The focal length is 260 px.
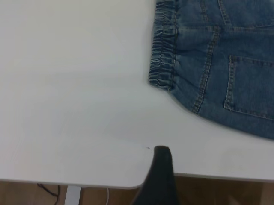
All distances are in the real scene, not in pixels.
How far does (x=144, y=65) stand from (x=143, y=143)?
156 millimetres

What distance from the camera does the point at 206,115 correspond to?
431 millimetres

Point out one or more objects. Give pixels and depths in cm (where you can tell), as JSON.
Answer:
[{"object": "table leg", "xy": [73, 195]}, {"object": "waistband", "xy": [164, 47], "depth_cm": 48.0}]

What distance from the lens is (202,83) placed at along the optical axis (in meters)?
0.45

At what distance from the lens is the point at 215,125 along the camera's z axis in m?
0.43

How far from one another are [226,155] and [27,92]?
1.129 feet

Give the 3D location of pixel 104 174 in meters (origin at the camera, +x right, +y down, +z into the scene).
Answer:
(-0.051, 0.100, 0.382)

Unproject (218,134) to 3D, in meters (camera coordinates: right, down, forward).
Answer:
(0.125, 0.046, 0.418)

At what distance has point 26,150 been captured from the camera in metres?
0.40

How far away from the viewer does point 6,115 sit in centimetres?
43.4

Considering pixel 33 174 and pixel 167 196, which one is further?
pixel 33 174

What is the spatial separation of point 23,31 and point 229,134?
0.43 m

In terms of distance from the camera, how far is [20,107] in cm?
44.2

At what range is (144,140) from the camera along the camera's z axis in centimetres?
41.1

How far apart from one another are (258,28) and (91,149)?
36.7 centimetres

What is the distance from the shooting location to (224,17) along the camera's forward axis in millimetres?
498

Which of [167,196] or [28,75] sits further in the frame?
[28,75]
